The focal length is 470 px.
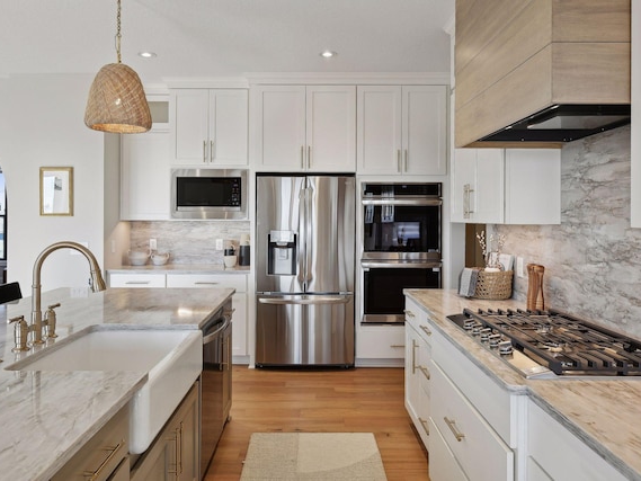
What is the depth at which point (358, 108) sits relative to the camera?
4.25 meters

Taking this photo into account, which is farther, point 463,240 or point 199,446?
point 463,240

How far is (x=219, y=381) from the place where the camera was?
258 cm

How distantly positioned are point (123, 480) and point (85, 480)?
23cm

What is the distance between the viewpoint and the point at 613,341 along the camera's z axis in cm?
169

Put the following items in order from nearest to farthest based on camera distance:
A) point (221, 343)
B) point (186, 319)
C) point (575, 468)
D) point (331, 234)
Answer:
point (575, 468), point (186, 319), point (221, 343), point (331, 234)

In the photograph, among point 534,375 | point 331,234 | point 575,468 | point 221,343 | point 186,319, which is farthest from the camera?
point 331,234

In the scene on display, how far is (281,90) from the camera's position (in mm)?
4223

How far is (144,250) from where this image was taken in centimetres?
482

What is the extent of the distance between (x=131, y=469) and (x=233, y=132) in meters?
3.45

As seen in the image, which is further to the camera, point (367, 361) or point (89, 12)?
point (367, 361)

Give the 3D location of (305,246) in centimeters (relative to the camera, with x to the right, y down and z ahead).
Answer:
(-13, 5, 417)

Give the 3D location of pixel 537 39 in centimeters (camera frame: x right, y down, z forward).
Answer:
(72, -66, 157)

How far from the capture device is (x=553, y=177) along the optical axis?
237 cm

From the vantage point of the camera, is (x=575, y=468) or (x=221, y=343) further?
(x=221, y=343)

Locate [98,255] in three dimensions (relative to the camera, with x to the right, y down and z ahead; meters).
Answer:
(-2.03, 0.13, 4.25)

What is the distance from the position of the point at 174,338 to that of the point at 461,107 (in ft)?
5.73

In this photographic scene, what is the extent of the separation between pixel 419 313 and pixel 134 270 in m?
2.71

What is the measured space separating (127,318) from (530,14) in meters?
2.01

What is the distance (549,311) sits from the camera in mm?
2300

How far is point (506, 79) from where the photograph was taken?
1.80 metres

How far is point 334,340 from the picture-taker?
421 centimetres

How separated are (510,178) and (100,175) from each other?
11.4 ft
